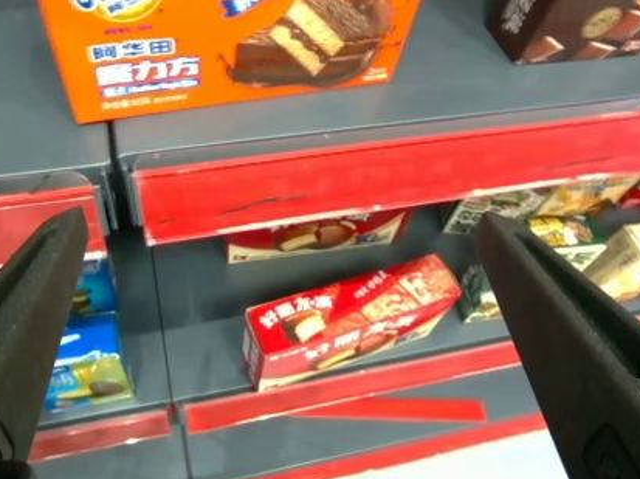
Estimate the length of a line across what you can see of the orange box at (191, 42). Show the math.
Physical size ≈ 17.4 cm
Endpoints: (51, 42), (403, 42)
Size in the image = 403 − 51 = 352 px
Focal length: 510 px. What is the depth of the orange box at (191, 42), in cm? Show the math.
Depth = focal length × physical size / size in the image = 510 × 17.4 / 352 = 25.2 cm
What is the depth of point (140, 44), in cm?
23.0
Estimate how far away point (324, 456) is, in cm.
90.9
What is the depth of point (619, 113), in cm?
29.4
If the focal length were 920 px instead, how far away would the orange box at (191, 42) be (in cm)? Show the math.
Depth = focal length × physical size / size in the image = 920 × 17.4 / 352 = 45.5 cm
